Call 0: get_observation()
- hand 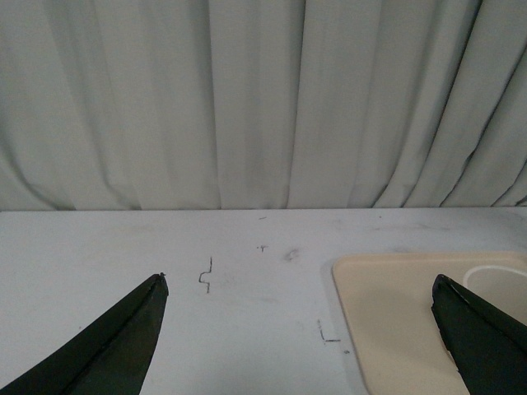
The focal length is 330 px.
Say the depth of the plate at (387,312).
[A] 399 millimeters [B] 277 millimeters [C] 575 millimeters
A
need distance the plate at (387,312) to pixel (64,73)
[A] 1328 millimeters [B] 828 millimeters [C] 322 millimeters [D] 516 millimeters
D
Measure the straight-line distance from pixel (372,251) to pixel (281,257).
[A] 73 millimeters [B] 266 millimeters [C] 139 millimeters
C
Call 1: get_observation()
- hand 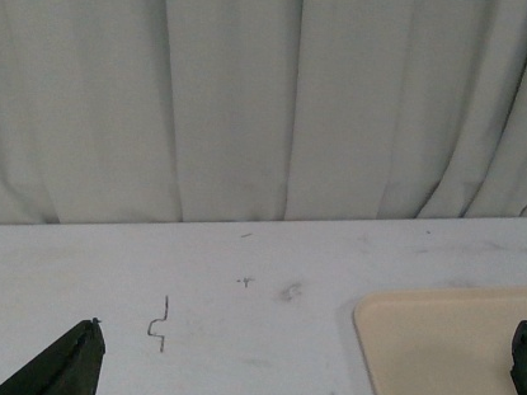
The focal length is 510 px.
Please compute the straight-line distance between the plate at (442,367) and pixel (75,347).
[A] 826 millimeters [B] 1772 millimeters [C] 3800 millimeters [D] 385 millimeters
D
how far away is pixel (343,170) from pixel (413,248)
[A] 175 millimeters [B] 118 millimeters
B
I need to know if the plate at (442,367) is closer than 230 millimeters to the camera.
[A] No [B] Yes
A
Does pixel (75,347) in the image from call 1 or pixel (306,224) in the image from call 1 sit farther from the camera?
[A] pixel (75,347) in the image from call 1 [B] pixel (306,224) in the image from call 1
B
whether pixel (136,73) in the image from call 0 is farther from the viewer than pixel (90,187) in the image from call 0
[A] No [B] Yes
A
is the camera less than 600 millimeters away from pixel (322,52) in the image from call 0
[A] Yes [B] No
A
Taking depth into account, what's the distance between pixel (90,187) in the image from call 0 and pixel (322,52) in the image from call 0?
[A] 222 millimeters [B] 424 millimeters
B
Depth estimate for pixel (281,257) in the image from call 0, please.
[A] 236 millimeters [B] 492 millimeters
B
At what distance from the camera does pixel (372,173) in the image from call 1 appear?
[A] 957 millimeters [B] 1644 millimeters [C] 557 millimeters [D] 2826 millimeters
C
